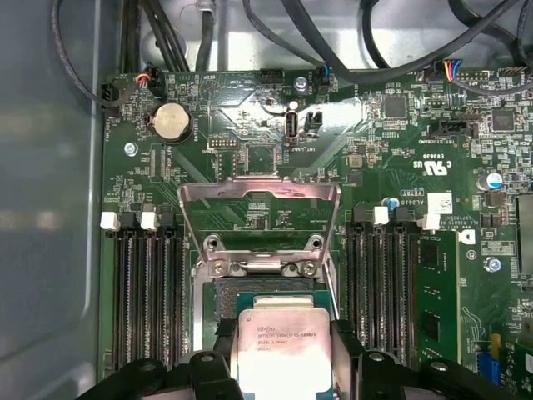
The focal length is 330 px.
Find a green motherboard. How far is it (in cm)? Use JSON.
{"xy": [425, 157], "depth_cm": 17.8}
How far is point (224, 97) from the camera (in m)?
0.184
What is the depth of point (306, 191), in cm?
17.9
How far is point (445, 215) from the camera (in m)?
0.176
